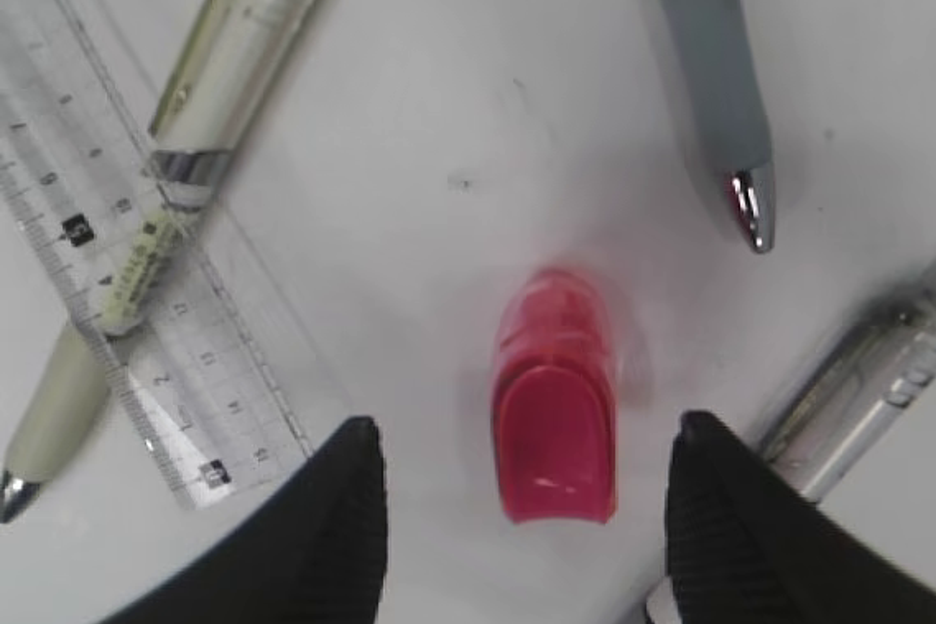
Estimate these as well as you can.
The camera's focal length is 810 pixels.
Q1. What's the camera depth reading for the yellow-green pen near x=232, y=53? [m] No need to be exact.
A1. 0.13 m

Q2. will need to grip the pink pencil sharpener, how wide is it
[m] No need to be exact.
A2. 0.02 m

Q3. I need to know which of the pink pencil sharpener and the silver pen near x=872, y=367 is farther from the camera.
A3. the silver pen

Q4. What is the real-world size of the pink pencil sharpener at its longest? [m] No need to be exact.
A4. 0.04 m

